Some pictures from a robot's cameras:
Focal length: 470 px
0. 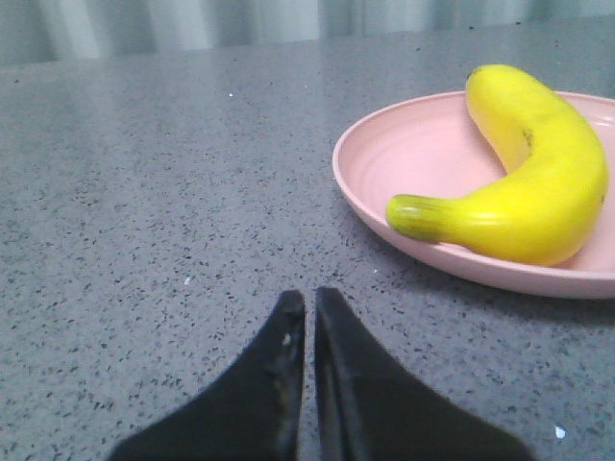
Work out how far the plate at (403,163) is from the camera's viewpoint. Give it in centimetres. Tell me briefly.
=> Around 30.1 cm.
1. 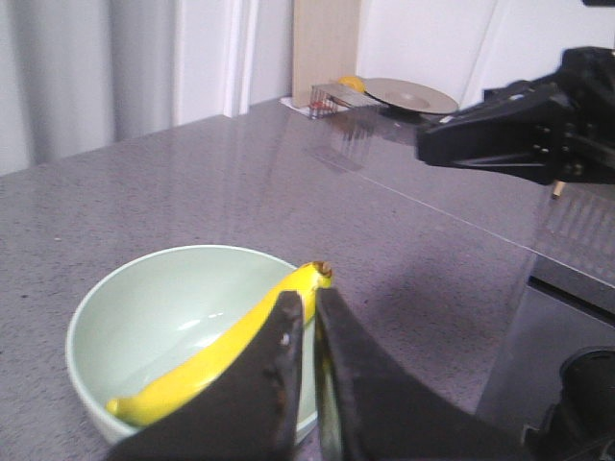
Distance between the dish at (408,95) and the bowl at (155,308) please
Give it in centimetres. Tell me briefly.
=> Just about 96.0 cm.
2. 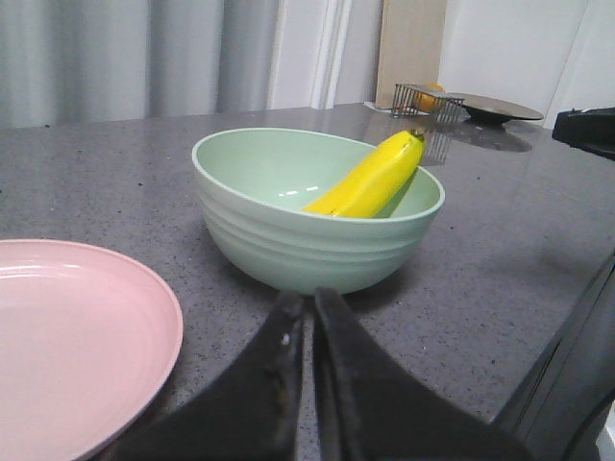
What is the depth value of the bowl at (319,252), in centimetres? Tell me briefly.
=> About 30.4 cm.
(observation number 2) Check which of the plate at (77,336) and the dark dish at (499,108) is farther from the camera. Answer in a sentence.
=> The more distant is the dark dish.
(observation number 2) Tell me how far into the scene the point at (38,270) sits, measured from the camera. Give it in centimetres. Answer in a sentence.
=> I'd say 33.2 cm.
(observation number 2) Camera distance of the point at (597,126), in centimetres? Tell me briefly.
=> Depth: 35.0 cm.
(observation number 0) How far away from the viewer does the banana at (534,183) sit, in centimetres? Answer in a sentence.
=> It's roughly 19.7 cm from the lens.
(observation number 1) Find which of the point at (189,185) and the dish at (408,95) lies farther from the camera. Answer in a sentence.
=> It's the dish at (408,95).
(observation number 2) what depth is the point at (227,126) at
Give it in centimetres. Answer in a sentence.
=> Its depth is about 77.2 cm.
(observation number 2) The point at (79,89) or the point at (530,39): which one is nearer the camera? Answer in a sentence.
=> I'd say the point at (79,89).
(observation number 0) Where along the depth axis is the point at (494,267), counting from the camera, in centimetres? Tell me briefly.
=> Somewhere near 17.7 cm.
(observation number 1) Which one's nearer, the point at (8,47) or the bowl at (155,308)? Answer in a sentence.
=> The bowl at (155,308) is closer.
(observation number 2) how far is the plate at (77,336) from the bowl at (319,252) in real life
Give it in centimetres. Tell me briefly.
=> Best guess: 15.5 cm.
